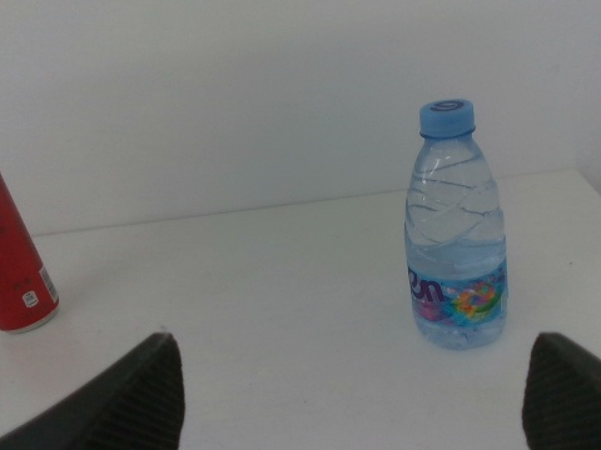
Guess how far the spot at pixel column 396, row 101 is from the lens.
The depth at the spot at pixel column 396, row 101 is 581 mm.
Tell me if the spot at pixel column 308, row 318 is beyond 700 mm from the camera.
no
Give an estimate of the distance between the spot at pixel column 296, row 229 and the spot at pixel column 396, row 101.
The estimated distance from the spot at pixel column 396, row 101 to the spot at pixel column 296, row 229 is 167 mm.
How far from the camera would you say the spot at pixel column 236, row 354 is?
The distance from the camera to the spot at pixel column 236, row 354 comes out to 416 mm.
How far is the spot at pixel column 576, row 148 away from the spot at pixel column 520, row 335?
The 3D distance between the spot at pixel column 576, row 148 and the spot at pixel column 520, row 335 comes to 295 mm.
